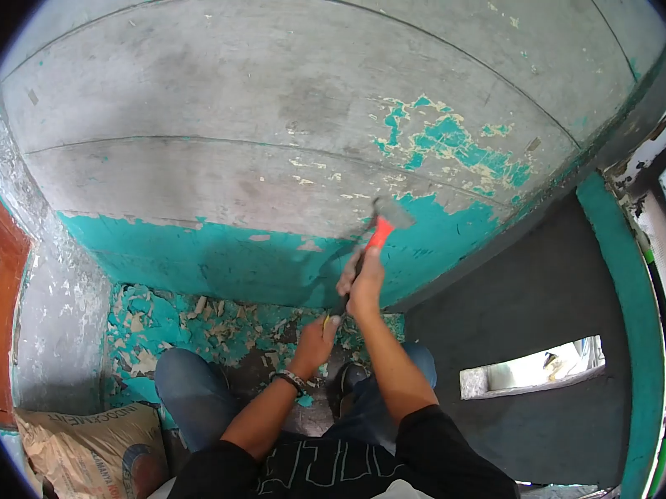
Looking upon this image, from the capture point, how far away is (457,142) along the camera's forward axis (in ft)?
0.967

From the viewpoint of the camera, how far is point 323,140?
0.305 m

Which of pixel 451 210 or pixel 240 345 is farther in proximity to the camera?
pixel 240 345

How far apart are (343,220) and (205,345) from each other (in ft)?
2.172

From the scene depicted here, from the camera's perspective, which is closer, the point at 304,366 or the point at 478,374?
the point at 304,366

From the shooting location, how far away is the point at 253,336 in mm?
825

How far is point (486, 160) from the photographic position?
0.318 meters

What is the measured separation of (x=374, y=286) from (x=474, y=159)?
0.265 m

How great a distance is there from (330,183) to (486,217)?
1.062 ft

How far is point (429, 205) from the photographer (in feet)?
1.377

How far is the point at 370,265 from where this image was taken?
0.426 meters

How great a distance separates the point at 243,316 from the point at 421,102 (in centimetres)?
83.9

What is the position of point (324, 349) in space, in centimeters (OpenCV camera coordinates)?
(-1.7, 18.6, 45.3)

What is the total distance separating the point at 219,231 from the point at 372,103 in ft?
1.225

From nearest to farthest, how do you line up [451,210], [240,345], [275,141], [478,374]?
[275,141]
[451,210]
[478,374]
[240,345]

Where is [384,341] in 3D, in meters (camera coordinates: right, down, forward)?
(0.087, 0.156, 0.409)

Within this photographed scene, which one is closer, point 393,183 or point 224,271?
point 393,183

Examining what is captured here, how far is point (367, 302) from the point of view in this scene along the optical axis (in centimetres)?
42.5

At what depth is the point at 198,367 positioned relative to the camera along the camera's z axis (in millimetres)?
348

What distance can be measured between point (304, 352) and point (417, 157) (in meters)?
0.385

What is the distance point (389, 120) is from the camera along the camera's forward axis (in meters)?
0.275

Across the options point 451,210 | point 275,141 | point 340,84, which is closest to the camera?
point 340,84

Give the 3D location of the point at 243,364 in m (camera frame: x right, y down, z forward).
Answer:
(-0.304, 0.386, 0.764)
